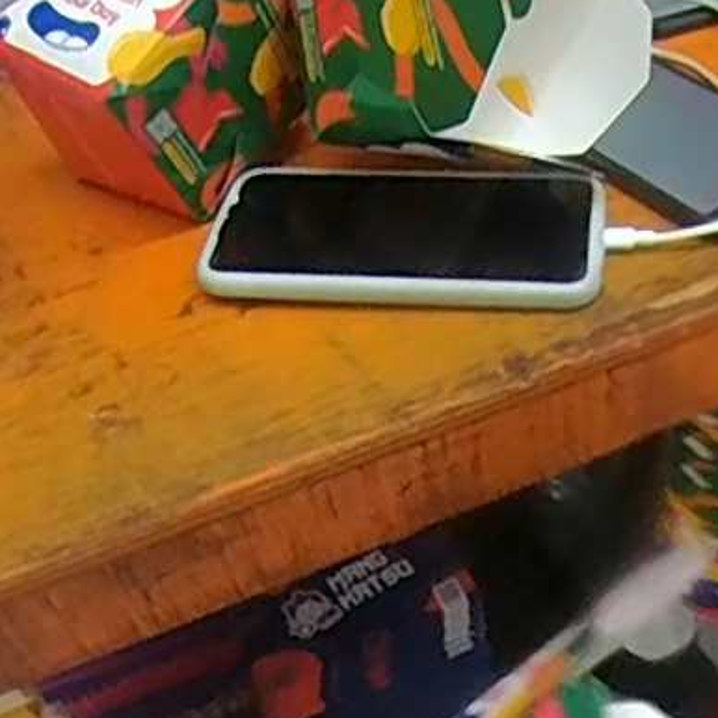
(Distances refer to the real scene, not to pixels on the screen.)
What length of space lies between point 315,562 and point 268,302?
0.11 meters

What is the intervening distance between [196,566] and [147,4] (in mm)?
228

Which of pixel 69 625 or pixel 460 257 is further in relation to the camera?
pixel 460 257

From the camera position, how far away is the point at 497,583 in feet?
3.78

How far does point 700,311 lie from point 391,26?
168mm

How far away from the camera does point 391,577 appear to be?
0.81m

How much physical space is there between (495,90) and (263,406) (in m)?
0.20

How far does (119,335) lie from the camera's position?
0.46m

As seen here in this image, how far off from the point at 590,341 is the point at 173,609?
197 mm

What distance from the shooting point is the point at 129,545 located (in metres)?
0.39

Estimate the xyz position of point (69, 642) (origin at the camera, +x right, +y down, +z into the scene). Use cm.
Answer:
(-11.1, 11.0, 41.2)

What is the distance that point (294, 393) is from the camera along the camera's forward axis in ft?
1.38

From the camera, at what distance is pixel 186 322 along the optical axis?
0.46 metres

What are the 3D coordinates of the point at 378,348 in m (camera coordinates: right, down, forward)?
(0.008, -0.004, 0.429)

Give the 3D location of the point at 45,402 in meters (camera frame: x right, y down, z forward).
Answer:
(-0.126, 0.018, 0.439)

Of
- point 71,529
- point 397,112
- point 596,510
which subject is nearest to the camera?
point 71,529

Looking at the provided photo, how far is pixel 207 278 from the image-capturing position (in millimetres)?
457

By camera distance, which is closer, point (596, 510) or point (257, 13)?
point (257, 13)

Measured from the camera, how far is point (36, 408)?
0.44 metres

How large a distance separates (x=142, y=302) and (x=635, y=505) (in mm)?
713

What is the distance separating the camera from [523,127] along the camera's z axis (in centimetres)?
50.7

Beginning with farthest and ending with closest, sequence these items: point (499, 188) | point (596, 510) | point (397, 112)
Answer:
point (596, 510), point (499, 188), point (397, 112)

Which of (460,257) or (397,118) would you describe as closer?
(397,118)
